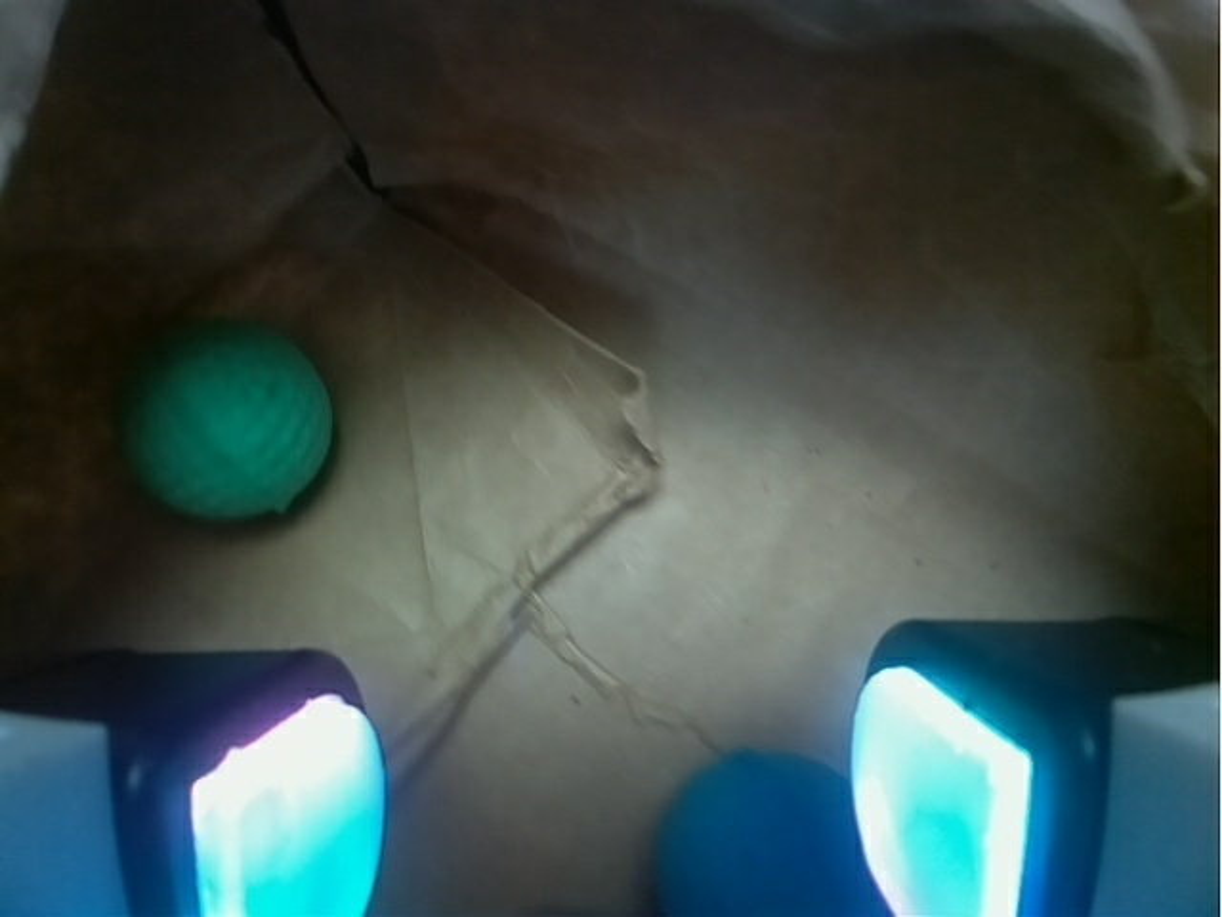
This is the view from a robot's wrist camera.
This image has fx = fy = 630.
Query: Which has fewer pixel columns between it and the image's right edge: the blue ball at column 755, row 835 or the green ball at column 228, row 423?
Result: The blue ball
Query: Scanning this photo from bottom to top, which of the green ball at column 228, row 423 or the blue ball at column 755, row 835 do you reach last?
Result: The green ball
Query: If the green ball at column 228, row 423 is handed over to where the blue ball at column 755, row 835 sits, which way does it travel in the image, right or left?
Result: Right
